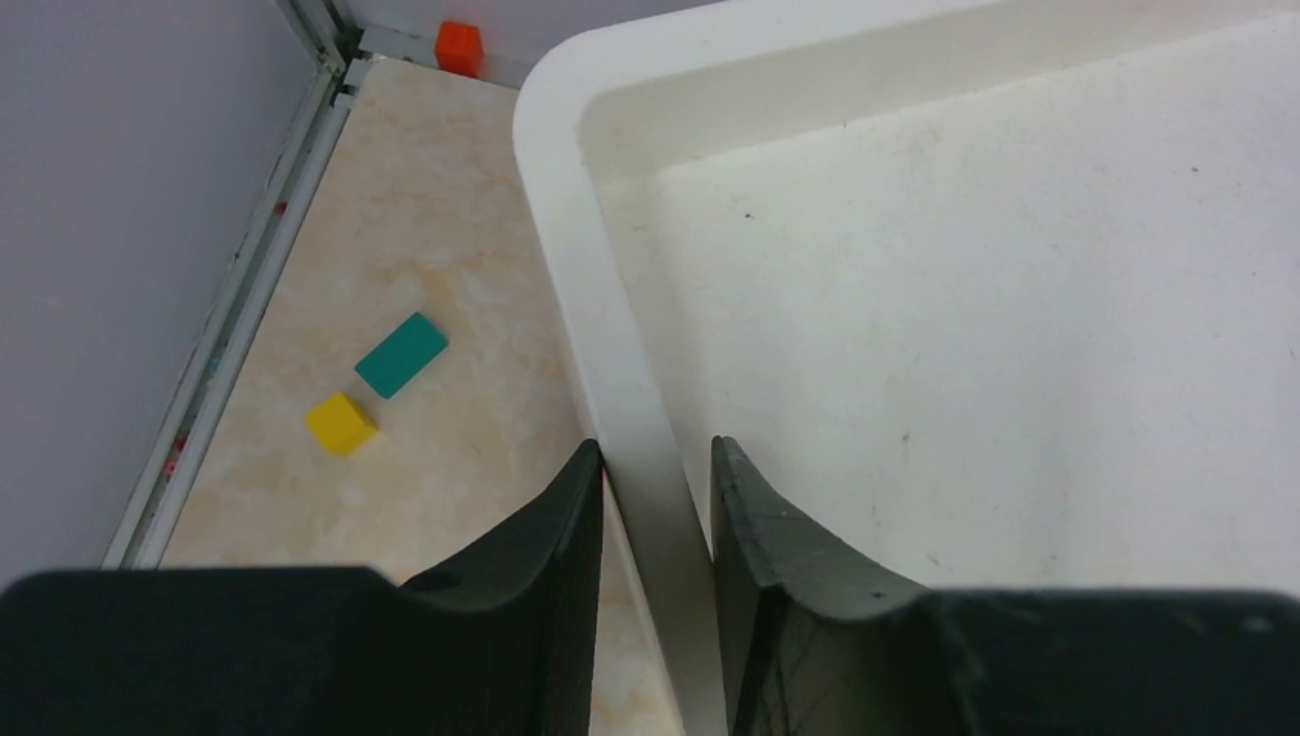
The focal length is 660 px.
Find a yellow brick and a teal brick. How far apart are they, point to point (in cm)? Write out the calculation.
Yellow brick: at (341, 425), depth: about 36.7 cm
Teal brick: at (413, 345), depth: about 39.6 cm
Difference across the image: about 5.4 cm
Depth difference = 39.6 - 36.7 = 2.9 cm
Straight-line distance = sqrt(difference across the image^2 + depth difference^2) = sqrt(5.4^2 + 2.9^2) = 6.1 cm
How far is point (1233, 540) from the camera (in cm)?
17.4
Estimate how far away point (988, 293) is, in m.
0.180
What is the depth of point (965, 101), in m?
0.189
